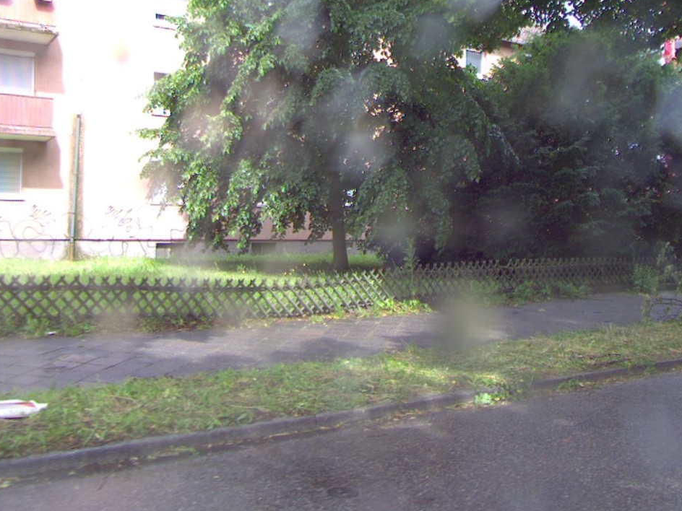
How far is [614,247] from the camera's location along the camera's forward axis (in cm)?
1722

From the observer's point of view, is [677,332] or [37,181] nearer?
[677,332]

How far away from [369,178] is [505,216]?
11.2 ft

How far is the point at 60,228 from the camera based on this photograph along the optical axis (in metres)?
20.7

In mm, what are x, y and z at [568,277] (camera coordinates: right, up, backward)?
(4445, -402, -14430)

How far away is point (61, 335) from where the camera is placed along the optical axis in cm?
833

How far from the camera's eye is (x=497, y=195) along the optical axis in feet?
54.3

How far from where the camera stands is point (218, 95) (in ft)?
53.1

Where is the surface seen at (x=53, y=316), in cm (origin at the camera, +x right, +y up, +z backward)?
(-358, -73, -863)

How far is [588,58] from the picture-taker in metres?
19.5

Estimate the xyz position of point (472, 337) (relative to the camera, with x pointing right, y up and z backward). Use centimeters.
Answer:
(158, -95, -887)

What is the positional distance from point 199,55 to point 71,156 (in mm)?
5324

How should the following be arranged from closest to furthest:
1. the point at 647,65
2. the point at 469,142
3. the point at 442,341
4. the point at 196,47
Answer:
the point at 442,341, the point at 196,47, the point at 469,142, the point at 647,65

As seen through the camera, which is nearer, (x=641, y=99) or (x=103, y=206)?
(x=641, y=99)

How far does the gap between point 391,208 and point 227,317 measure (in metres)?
5.06

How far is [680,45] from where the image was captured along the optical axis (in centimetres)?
1487

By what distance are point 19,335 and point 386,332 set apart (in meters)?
4.46

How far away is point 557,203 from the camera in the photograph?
16.2 meters

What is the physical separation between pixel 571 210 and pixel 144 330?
11904mm

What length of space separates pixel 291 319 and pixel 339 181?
24.9 ft

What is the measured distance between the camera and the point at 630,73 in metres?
19.5

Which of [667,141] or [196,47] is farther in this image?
[667,141]

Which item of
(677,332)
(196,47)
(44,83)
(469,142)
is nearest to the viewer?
(677,332)
